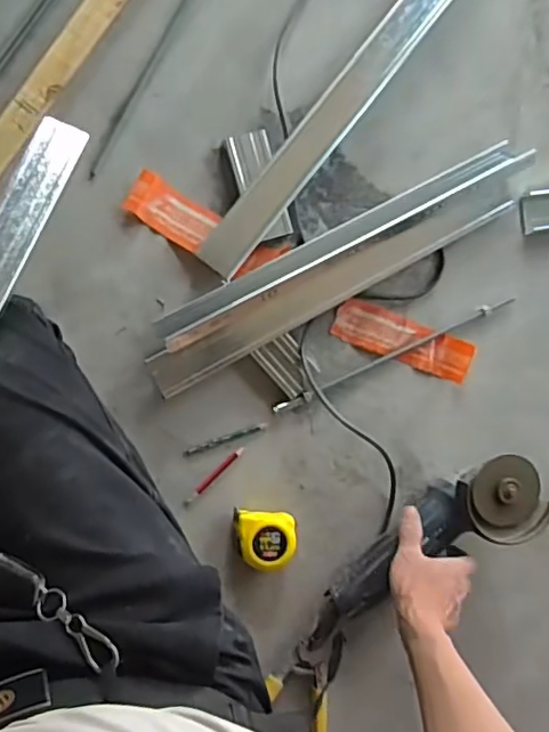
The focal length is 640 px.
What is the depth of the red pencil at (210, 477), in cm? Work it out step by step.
Edge pixels: (183, 506), (242, 448)
Actual size parallel to the image plane ≈ 10.1 cm
Size in the image = √((242 − 183)² + (506 − 448)²) = 83 px
Depth = focal length × actual size / size in the image = 640 × 10.1 / 83 = 77.9 cm
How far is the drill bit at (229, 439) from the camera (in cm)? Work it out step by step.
Edge pixels: (183, 454), (266, 425)
Actual size parallel to the image plane ≈ 10.8 cm
Size in the image = √((266 − 183)² + (454 − 425)²) = 88 px
Depth = focal length × actual size / size in the image = 640 × 10.8 / 88 = 78.5 cm
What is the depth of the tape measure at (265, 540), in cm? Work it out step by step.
Edge pixels: (235, 536), (297, 536)
Actual size parallel to the image plane ≈ 7.6 cm
Size in the image = 297 − 235 = 62 px
Depth = focal length × actual size / size in the image = 640 × 7.6 / 62 = 78.5 cm
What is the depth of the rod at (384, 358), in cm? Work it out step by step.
Edge pixels: (276, 412), (514, 298)
Actual size parallel to the image plane ≈ 32.4 cm
Size in the image = √((514 − 276)² + (412 − 298)²) = 264 px
Depth = focal length × actual size / size in the image = 640 × 32.4 / 264 = 78.5 cm
